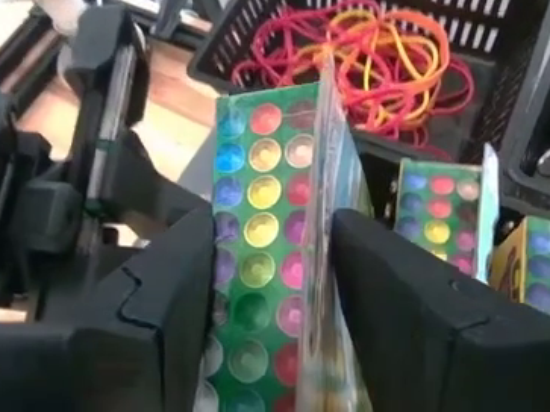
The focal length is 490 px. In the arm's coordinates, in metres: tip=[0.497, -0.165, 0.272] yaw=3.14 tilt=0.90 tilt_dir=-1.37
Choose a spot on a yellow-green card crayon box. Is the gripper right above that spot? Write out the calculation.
Yellow-green card crayon box: pixel (279, 170)
Spot straight below the gripper: (284, 226)
Error right in the image ~ 0.001 m
Error up in the image ~ 0.008 m
Image right, in the arm's axes = (cos(yaw), sin(yaw)) = (cos(3.14), sin(3.14)) = (-1.000, 0.002)
Image up, in the arm's axes = (-sin(yaw), cos(yaw)) = (-0.002, -1.000)
Move = error right * image right + error up * image up = 0.001 * (-1.000, 0.002) + 0.008 * (-0.002, -1.000) = (-0.001, -0.008) m
Target = tip + move = (0.497, -0.165) + (-0.001, -0.008) = (0.496, -0.173) m
Distance to move = sqrt((-0.001)**2 + (-0.008)**2) = 0.008 m
Lined up (within 0.02 m)? 0.008 < 0.02, so yes
